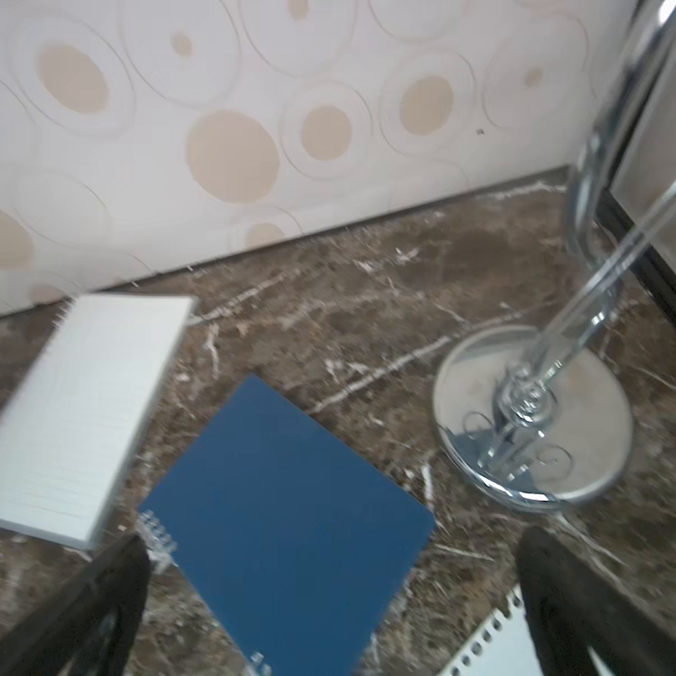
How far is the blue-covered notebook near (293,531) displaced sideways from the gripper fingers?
31 millimetres left.

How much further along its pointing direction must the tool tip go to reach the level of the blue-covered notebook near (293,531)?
144 millimetres.

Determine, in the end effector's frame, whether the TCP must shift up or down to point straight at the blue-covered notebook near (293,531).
Down.

